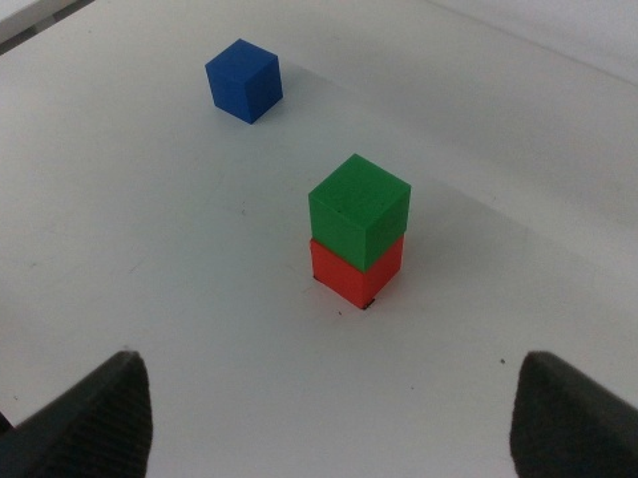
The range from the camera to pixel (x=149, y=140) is 589 mm.
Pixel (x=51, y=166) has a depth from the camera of 578 mm.
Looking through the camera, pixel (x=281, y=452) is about 411 mm away.
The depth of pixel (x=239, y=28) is 684 mm.
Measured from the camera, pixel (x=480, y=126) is 577 mm away.
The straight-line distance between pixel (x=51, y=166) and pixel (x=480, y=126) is 414 mm.
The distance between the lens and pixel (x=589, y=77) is 609 mm.
